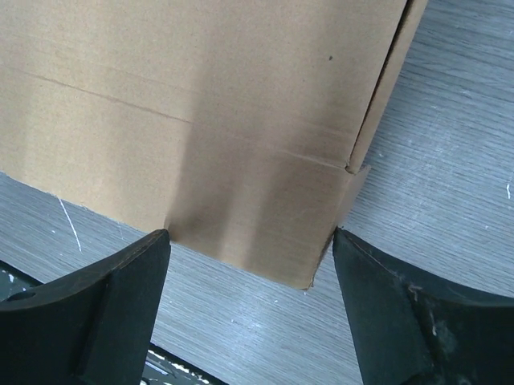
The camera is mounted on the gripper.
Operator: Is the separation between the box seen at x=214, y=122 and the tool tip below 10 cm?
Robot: Yes.
